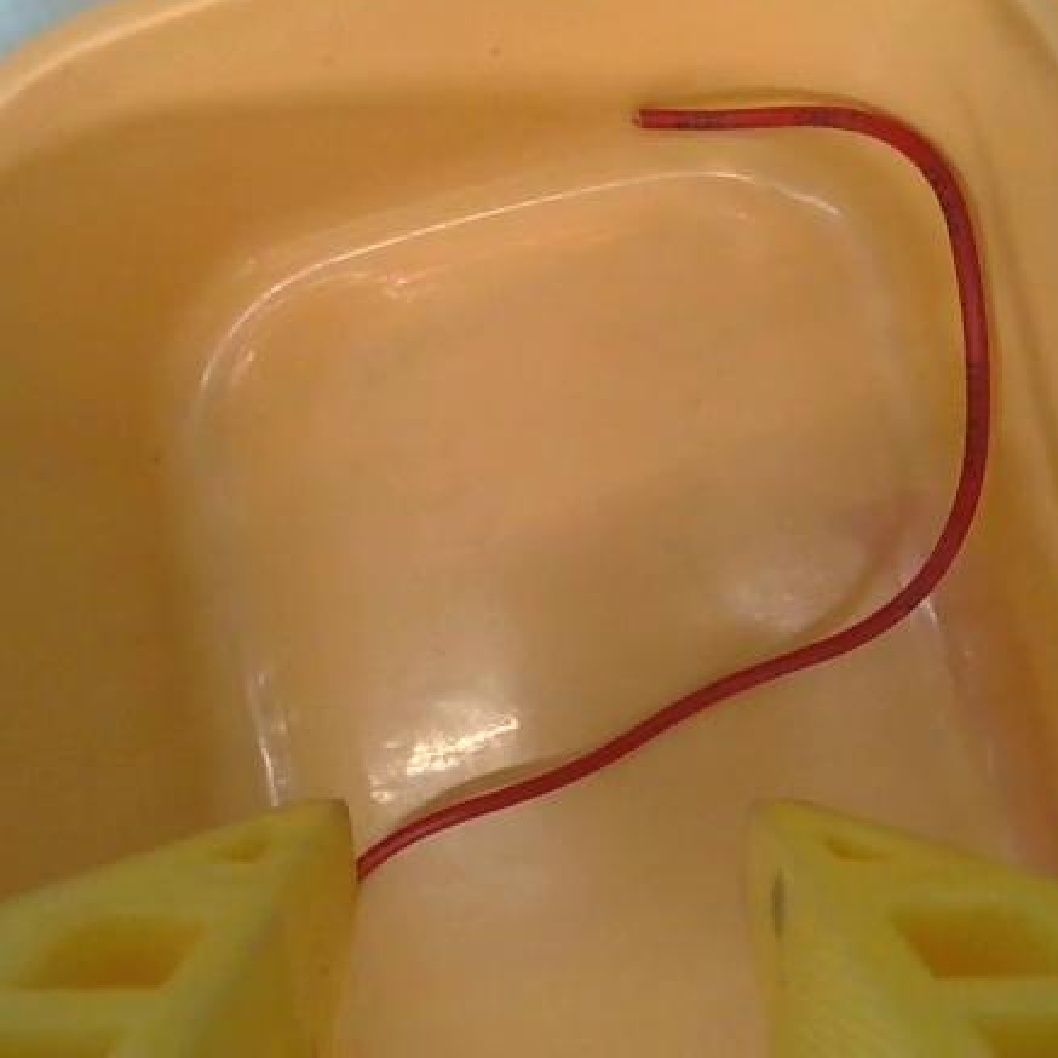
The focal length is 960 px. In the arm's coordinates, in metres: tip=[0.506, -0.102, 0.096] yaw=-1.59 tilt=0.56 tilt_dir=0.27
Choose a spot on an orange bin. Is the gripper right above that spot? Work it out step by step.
Orange bin: at (13, 381)
Spot straight below the gripper: (621, 719)
Error right in the picture ≈ -0.090 m
Error up in the picture ≈ 0.056 m
Picture right, in the arm's axes = (cos(yaw), sin(yaw)) = (cos(-1.59), sin(-1.59)) = (-0.019, -1.000)
Picture up, in the arm's axes = (-sin(yaw), cos(yaw)) = (1.000, -0.019)
Move = error right · picture right + error up · picture up = -0.090 · (-0.019, -1.000) + 0.056 · (1.000, -0.019) = (0.058, 0.089) m
New position = tip + move = (0.506, -0.102) + (0.058, 0.089) = (0.564, -0.013) m
Length of the move = √(0.058² + 0.089²) = 0.106 m
Lined up (within 0.02 m)? 0.106 ≥ 0.02, so no
